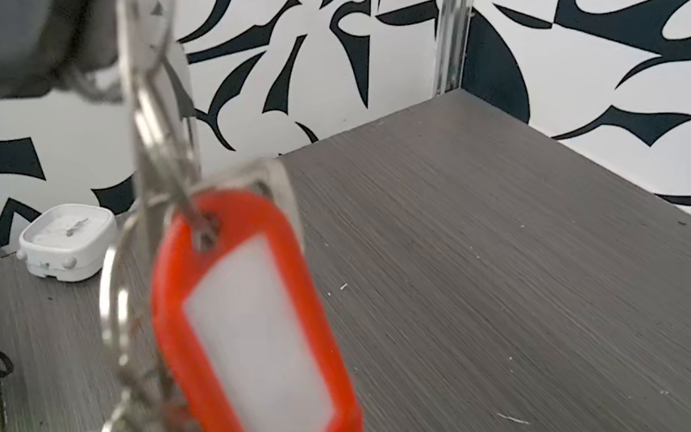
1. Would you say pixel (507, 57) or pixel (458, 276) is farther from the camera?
pixel (507, 57)
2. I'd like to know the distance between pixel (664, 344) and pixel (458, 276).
0.176m
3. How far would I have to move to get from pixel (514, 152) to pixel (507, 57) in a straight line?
0.166m
